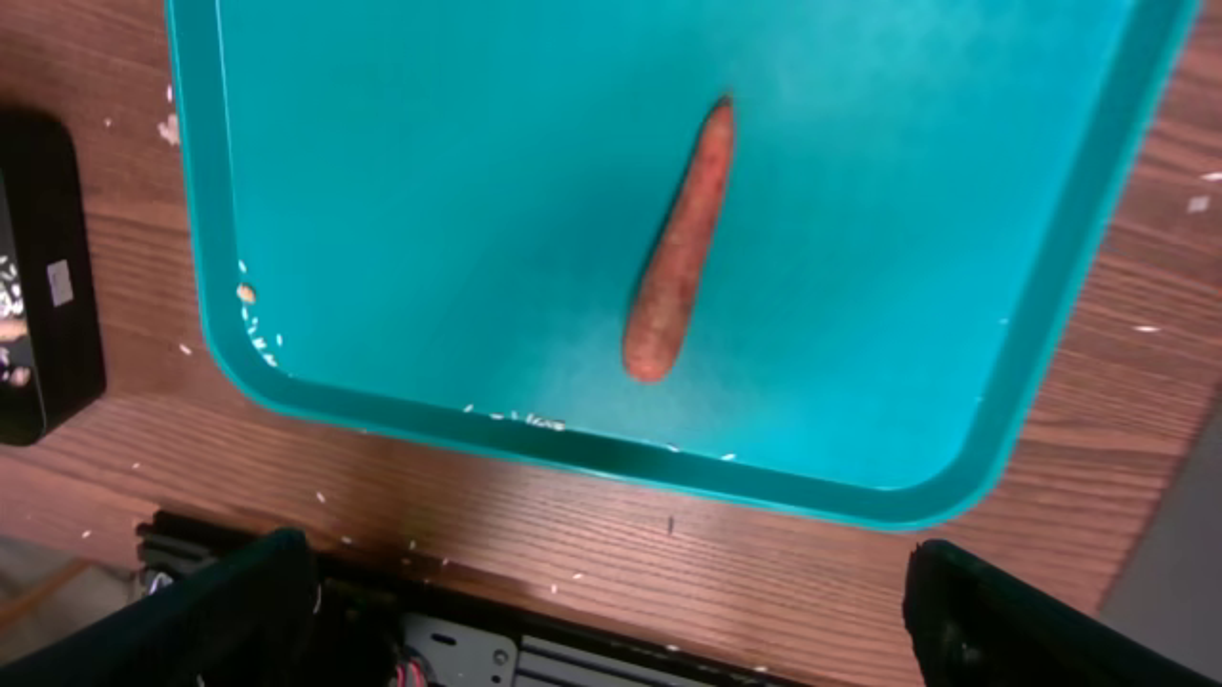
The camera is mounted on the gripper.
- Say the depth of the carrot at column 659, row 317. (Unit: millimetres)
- About 274 mm from the camera.
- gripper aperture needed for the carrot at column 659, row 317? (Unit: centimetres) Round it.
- Approximately 2 cm.
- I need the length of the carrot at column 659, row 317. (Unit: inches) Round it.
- About 5 in, I think.
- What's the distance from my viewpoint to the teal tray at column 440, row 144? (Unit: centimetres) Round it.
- Looks like 29 cm.
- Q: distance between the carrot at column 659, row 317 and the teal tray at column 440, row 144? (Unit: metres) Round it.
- Roughly 0.13 m.
